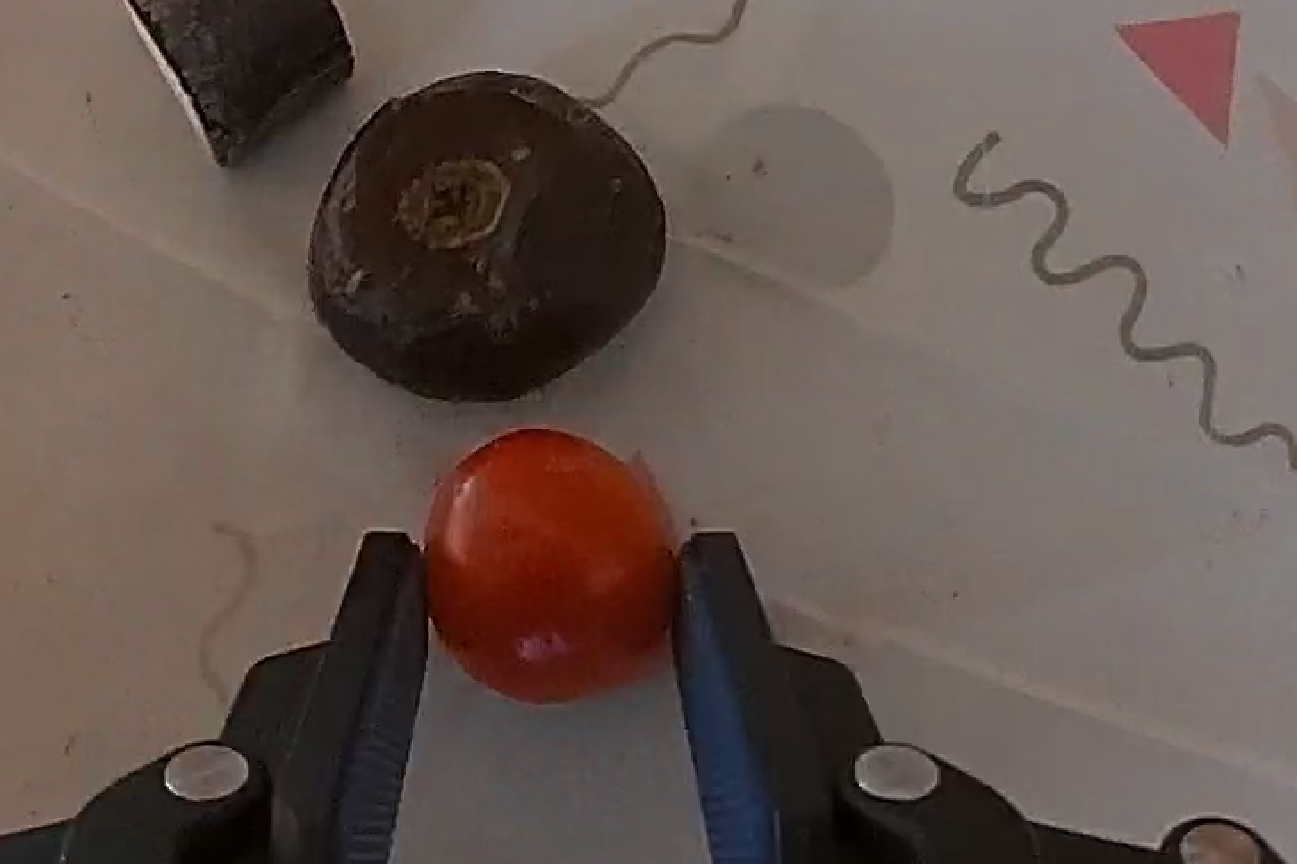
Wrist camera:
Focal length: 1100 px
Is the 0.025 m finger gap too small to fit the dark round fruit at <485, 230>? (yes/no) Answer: Yes.
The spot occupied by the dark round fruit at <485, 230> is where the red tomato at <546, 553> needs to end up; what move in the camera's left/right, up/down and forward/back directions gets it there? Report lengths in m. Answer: Left by 0.007 m / up by 0.035 m / forward by 0.018 m.
